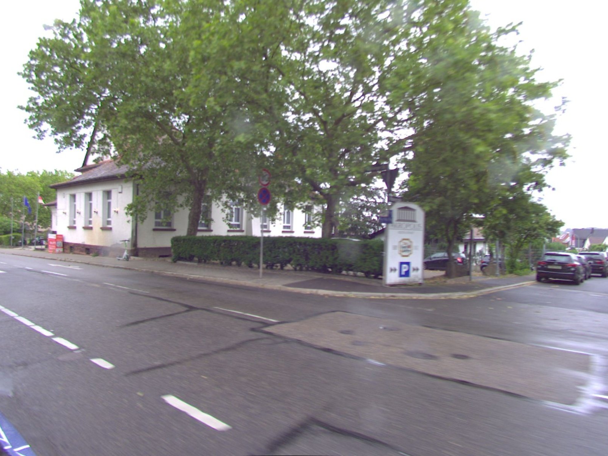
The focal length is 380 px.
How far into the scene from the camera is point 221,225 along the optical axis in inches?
1089

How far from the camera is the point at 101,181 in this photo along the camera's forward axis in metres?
24.1

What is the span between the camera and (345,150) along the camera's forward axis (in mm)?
12333

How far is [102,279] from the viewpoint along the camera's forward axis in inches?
524

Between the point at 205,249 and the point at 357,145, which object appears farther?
the point at 205,249

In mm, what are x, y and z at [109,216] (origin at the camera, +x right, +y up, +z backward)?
(-13280, 740, -25454)

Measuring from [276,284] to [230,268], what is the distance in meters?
5.21

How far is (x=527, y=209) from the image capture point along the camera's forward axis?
13405 mm

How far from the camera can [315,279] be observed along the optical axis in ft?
42.0

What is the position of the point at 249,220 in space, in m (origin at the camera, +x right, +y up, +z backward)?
(-4.23, 0.52, -29.34)

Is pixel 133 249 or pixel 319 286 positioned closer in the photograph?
pixel 319 286

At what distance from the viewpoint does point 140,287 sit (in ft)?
37.3

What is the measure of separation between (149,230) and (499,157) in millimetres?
19946

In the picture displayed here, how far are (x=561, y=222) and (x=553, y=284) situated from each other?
403 centimetres

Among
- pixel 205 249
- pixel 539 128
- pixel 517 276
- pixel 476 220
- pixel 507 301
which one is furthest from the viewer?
pixel 517 276

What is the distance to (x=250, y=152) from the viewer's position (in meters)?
13.5

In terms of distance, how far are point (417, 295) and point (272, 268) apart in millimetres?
6379

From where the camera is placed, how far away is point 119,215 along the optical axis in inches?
923

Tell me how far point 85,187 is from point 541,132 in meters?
27.6

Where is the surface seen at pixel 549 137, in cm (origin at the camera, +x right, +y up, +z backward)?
(601, 215, -950)

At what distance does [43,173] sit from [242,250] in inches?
2375

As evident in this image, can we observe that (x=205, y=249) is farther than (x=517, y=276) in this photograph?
No

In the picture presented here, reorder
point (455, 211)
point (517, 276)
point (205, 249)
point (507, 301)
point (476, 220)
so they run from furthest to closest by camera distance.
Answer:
point (517, 276)
point (205, 249)
point (476, 220)
point (455, 211)
point (507, 301)
